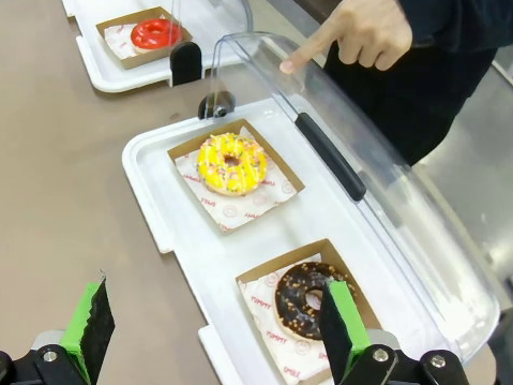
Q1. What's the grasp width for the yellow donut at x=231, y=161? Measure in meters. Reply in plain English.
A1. The breadth of the yellow donut at x=231, y=161 is about 0.091 meters.

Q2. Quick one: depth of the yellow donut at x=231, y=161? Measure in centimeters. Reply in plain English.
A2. The yellow donut at x=231, y=161 sits 51.1 centimeters from the camera.

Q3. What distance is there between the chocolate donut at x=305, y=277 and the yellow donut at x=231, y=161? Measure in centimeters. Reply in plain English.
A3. The straight-line distance between the chocolate donut at x=305, y=277 and the yellow donut at x=231, y=161 is 18.0 centimeters.

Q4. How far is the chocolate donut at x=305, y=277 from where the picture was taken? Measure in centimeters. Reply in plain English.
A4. The chocolate donut at x=305, y=277 lies at roughly 42.1 centimeters from the camera.

